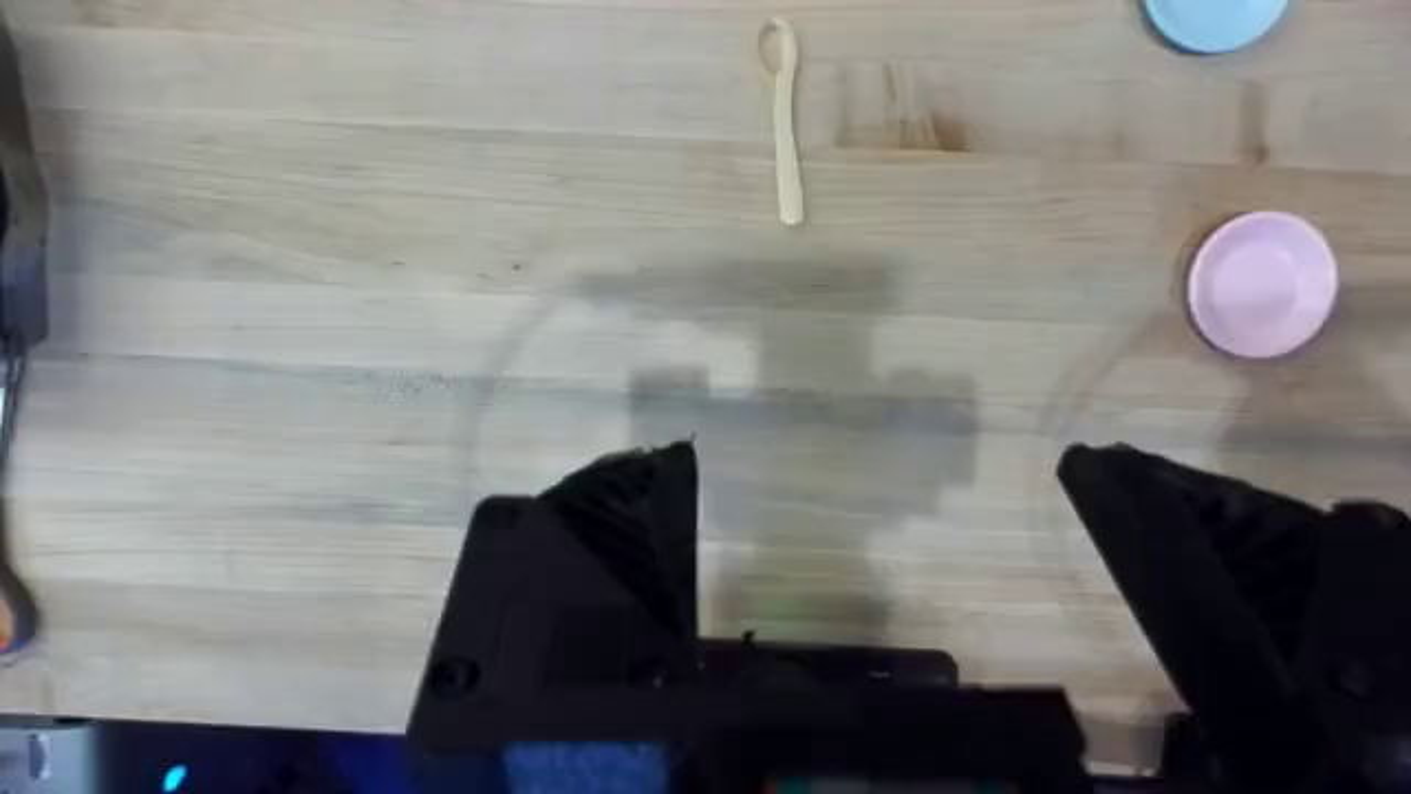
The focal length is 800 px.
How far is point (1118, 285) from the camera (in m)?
0.45
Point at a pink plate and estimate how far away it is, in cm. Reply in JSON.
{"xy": [1262, 287], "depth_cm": 44.6}
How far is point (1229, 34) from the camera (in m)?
0.43
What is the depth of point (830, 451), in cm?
46.6
